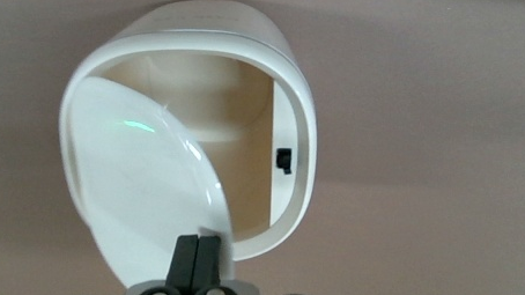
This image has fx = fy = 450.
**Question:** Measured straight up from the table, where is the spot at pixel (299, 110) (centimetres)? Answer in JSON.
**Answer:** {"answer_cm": 13.5}

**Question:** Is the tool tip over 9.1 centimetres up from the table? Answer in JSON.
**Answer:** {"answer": true}

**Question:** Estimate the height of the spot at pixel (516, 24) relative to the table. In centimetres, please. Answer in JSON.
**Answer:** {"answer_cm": 0.0}

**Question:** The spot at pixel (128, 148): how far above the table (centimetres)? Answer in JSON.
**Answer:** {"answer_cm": 15.2}

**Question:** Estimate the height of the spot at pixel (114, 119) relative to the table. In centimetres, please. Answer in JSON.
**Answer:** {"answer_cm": 14.7}

